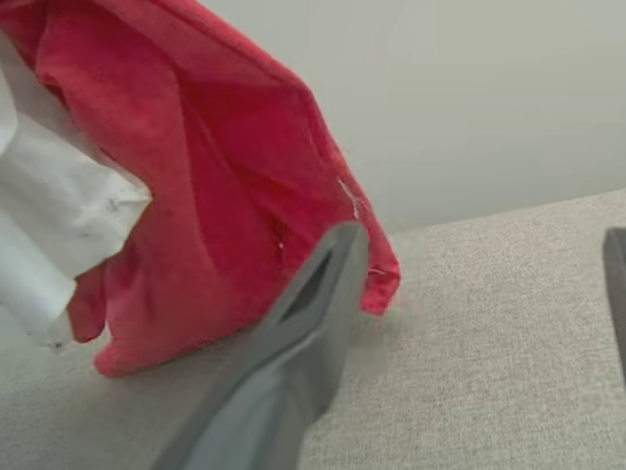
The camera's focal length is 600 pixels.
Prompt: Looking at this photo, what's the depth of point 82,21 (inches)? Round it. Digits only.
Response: 8

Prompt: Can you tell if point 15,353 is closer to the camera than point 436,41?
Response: Yes

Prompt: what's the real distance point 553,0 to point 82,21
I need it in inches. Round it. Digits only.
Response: 18

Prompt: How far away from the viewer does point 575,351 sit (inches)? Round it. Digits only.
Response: 10

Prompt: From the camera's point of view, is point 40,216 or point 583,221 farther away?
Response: point 583,221

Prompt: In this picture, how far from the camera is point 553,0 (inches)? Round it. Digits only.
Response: 20

